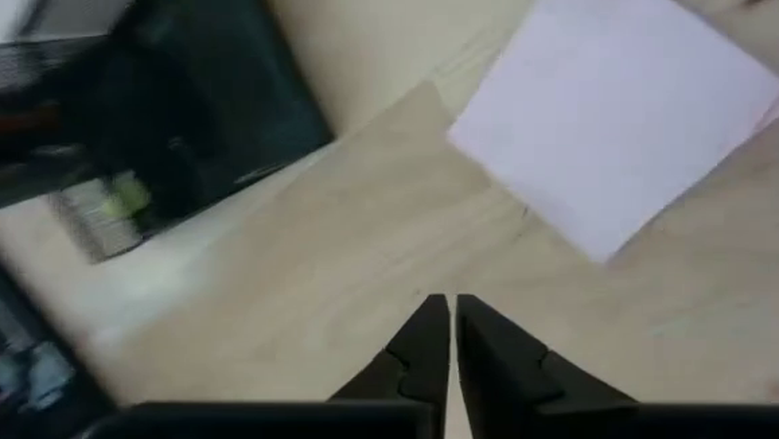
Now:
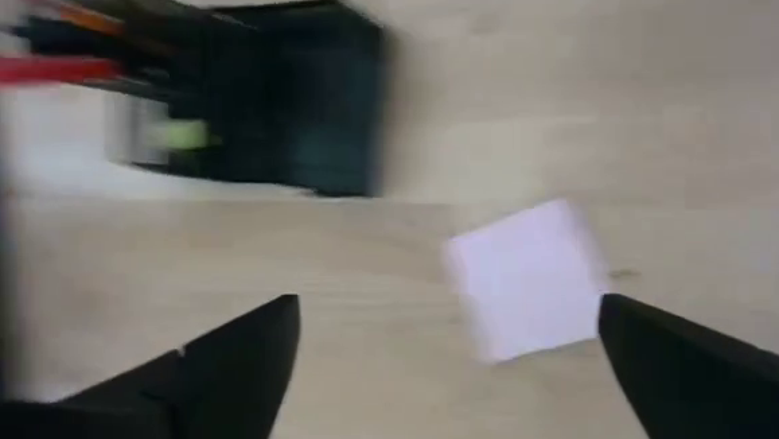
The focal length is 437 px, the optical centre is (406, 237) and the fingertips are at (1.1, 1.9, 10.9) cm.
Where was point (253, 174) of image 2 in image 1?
[216, 195]
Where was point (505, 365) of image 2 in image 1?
[627, 253]
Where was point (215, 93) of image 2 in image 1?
[102, 139]
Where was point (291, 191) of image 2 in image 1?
[264, 186]
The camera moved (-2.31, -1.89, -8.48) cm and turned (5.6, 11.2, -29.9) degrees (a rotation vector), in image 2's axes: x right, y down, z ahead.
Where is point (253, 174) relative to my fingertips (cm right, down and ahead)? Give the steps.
In image 1: (216, 195)
Lens distortion: small
With the camera's turn undone = (216, 195) rotated by (-5.6, -11.2, 29.9) degrees = (153, 114)
Parallax in x = 153 - 253 = -100 px
Pixels from centre = 153 - 406 = -253 px
Depth = (focal length * move right - pixels from centre * move ahead) / parallax = (437 * (-2.31) - (-253) * (-8.48)) / (-100) = (-1009.47 - 2145.44) / (-100) = -3154.91 / (-100) = 31.5 cm
Right of the camera = (x - centre x) * depth / focal length = (253 - 406) * 31.5 / 437 = -11.0 cm
Down from the camera = (y - centre y) * depth / focal length = (174 - 237) * 31.5 / 437 = -4.5 cm
Offset = (right, down, depth) - fingertips = (-11.0, -4.5, 31.5) - (1.1, 1.9, 10.9) = (-12.1, -6.4, 20.6) cm
Between the fingers? no
